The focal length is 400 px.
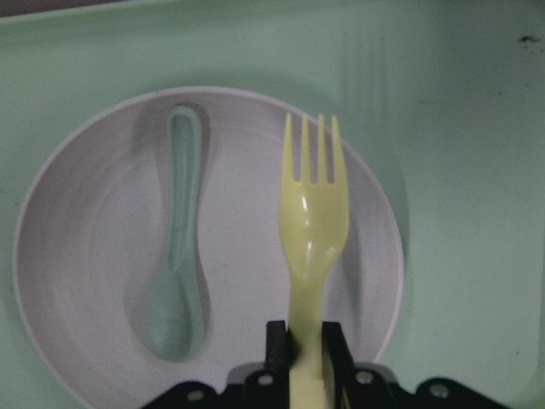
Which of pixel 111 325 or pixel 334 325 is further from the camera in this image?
pixel 111 325

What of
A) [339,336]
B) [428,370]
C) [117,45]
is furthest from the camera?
[428,370]

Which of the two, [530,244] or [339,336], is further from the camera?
[530,244]

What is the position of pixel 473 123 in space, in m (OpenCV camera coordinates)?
(0.107, -0.044, 0.212)

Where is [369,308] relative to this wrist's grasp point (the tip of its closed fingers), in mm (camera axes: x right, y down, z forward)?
(41, -1, 60)

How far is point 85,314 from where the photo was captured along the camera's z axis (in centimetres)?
22.5

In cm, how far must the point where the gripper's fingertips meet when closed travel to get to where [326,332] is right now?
1.8

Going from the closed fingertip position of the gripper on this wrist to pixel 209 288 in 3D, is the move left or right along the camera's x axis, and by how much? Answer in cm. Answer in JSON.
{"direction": "left", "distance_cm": 4.9}

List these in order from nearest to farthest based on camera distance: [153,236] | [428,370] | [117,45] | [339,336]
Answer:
[339,336] < [117,45] < [153,236] < [428,370]

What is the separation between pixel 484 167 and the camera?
217 millimetres

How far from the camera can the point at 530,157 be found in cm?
21.6

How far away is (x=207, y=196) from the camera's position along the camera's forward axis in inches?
8.42

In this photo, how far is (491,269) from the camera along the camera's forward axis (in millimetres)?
230

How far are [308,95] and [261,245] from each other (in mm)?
85

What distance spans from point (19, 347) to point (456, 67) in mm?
295

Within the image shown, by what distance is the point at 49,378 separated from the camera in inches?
9.50

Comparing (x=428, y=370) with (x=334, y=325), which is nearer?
(x=334, y=325)

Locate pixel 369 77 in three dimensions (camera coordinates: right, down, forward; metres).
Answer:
(0.050, -0.067, 0.206)

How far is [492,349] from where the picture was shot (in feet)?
0.793

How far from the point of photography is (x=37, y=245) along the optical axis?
0.667ft

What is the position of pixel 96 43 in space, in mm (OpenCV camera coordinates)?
(-89, -82, 199)

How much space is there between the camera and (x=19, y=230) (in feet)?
0.637

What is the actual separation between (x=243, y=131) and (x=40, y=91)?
10.7cm

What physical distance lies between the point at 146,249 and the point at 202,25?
122 millimetres

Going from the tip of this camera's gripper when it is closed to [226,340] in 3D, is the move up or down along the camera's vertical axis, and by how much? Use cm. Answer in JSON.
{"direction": "down", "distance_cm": 2.2}

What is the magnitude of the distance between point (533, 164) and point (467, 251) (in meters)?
0.059

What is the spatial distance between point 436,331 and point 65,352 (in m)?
0.214
